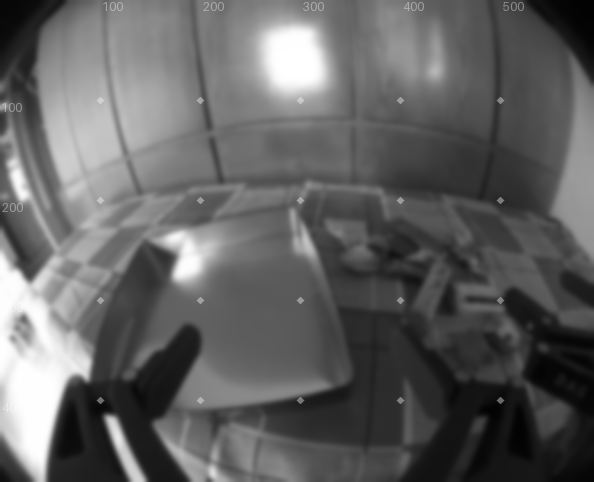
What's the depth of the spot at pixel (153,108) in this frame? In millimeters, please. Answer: 475 mm
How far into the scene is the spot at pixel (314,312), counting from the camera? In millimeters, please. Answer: 261 mm
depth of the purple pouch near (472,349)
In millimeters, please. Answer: 168 mm
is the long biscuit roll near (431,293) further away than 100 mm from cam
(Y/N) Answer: Y
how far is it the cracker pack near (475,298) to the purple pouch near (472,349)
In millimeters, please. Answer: 91 mm
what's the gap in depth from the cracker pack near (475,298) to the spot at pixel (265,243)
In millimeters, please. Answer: 140 mm
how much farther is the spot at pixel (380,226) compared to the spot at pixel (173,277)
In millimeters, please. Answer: 57 mm
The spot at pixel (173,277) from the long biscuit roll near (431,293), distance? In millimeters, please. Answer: 370 mm
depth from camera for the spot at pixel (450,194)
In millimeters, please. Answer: 505 mm
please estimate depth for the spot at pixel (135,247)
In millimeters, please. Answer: 413 mm
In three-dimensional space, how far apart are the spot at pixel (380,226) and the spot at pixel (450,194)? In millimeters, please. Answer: 322 mm
